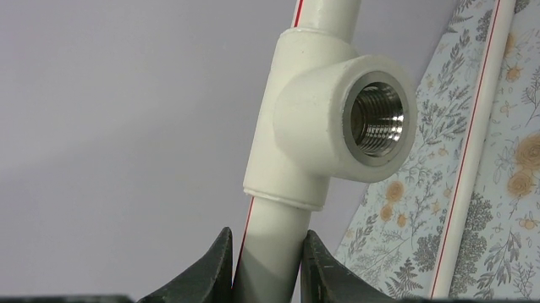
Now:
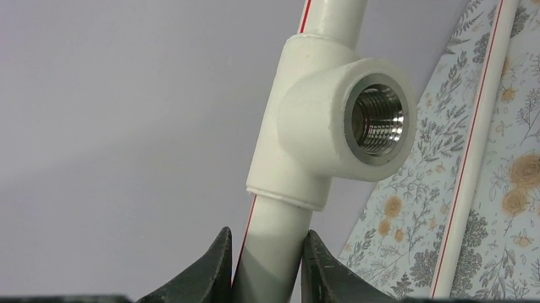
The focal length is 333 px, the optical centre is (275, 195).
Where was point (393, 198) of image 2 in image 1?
[394, 183]
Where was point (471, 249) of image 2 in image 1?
[476, 232]
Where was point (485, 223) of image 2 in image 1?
[489, 206]
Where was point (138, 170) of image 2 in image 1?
[134, 161]
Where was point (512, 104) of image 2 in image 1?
[517, 83]
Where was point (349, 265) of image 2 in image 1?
[350, 252]
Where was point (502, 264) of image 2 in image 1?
[507, 247]
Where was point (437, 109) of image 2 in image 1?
[438, 90]
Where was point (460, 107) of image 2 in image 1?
[463, 87]
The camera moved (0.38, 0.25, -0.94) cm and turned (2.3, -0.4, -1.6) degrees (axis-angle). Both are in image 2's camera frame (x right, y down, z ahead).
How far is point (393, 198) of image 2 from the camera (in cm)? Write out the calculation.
Same point in image 1: (394, 183)
Lens distortion: small
With the camera's turn undone = (394, 183) rotated by (-2.3, 0.4, 1.6) degrees = (397, 200)
Shift in x = 397 - 393 = 4 px, too small to triangulate
Estimated depth ~ 59.8 cm
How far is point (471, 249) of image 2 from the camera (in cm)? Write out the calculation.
Same point in image 1: (476, 232)
Lens distortion: small
With the camera's turn undone = (476, 232) rotated by (-2.3, 0.4, 1.6) degrees = (479, 251)
Shift in x = 479 - 471 = 8 px, too small to triangulate
Estimated depth ~ 44.7 cm
